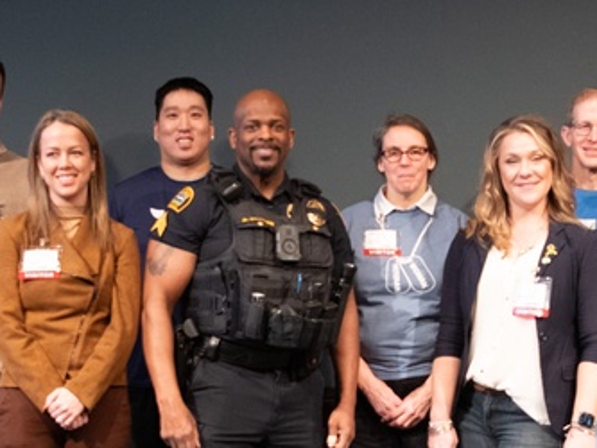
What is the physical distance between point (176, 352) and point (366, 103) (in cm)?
135

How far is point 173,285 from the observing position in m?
3.36

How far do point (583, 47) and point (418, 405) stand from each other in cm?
167

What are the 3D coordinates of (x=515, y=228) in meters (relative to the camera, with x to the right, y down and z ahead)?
(0.59, 0.01, 3.44)

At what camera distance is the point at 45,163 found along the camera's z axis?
11.2 feet

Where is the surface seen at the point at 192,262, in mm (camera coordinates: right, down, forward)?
(-280, 103, 3371)

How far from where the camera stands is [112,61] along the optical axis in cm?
455

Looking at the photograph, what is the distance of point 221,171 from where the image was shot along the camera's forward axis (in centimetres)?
344

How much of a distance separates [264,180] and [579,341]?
37.4 inches

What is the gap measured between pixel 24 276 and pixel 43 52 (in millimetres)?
1423

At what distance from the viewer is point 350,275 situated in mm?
3436

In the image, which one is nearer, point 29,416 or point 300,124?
point 29,416

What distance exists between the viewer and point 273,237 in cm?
333

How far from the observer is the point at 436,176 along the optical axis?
4480 mm

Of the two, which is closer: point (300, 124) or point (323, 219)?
point (323, 219)

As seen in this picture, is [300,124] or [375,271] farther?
[300,124]

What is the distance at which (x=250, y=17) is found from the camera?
179 inches

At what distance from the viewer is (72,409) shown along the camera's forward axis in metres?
3.27

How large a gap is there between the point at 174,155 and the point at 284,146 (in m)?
0.61

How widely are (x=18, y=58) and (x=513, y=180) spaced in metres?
2.02

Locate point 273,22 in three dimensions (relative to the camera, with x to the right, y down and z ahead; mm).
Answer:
(-87, -717, 4549)
